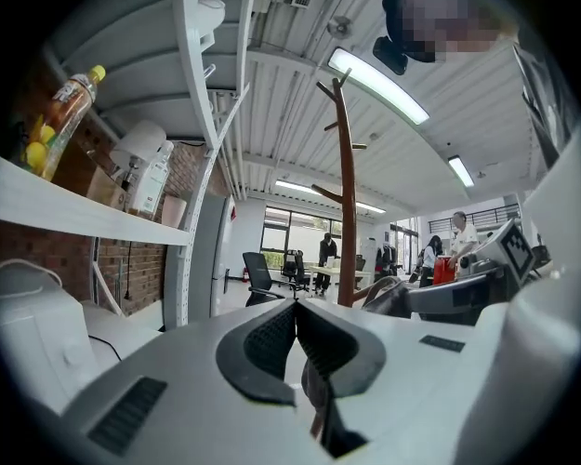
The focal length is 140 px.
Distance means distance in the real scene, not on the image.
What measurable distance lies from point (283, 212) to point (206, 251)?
3.261 metres

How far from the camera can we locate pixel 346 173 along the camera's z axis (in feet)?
0.995

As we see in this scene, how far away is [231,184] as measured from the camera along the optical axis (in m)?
3.209

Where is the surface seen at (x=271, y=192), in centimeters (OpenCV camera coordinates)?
(-57.2, -121.4, 418.9)

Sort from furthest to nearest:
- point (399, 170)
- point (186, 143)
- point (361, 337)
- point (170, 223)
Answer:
point (399, 170), point (186, 143), point (170, 223), point (361, 337)

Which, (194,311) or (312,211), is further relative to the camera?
(312,211)

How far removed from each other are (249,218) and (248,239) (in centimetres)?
63.2

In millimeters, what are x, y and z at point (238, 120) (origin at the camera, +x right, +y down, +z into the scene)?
(-652, -1390, 1411)

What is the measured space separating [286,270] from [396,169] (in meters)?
3.607

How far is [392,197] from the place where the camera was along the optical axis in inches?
131.22

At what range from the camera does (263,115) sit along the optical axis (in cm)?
170.3

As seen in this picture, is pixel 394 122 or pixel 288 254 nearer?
pixel 394 122

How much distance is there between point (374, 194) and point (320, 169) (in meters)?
1.616

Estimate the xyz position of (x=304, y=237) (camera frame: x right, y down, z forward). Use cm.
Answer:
(43.1, 15.9, 431.4)

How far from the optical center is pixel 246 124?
186.4cm

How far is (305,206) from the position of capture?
14.390 feet

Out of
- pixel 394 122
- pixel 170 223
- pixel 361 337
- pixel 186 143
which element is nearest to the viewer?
pixel 361 337

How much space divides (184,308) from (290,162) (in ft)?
9.692

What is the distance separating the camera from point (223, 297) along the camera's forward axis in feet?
7.792

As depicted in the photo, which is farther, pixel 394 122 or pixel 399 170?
pixel 399 170

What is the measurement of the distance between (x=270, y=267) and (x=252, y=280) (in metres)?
2.845

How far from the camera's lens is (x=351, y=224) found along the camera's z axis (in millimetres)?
276

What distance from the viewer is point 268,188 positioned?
394.2 cm
